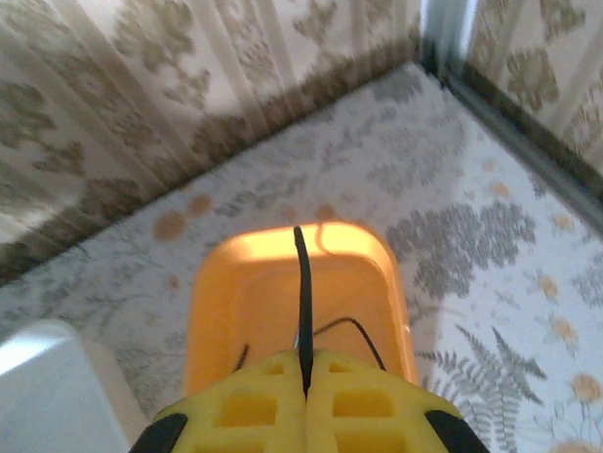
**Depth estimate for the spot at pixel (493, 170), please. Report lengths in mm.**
367

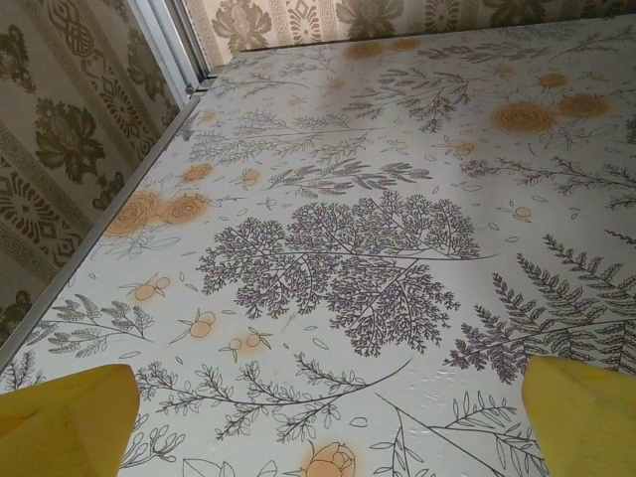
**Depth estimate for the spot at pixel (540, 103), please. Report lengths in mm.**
273

